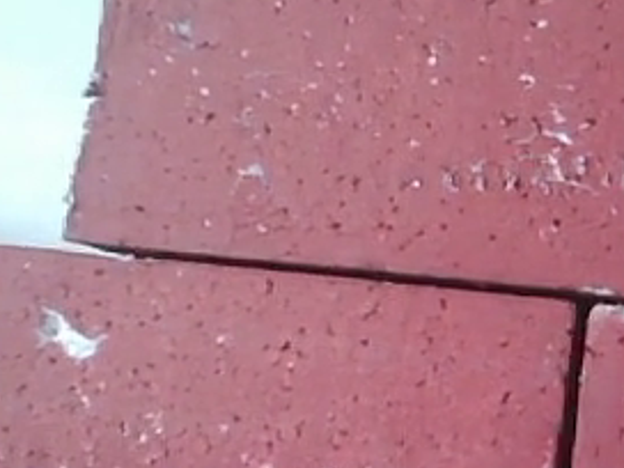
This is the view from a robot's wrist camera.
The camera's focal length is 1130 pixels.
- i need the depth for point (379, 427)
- 236 mm
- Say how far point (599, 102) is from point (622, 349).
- 51 mm
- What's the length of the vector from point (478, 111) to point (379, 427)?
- 70 mm
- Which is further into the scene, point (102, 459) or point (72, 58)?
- point (72, 58)
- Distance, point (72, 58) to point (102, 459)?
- 125 mm
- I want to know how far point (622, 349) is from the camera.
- 217 mm
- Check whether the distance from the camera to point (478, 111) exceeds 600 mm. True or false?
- false
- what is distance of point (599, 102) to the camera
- 227 mm
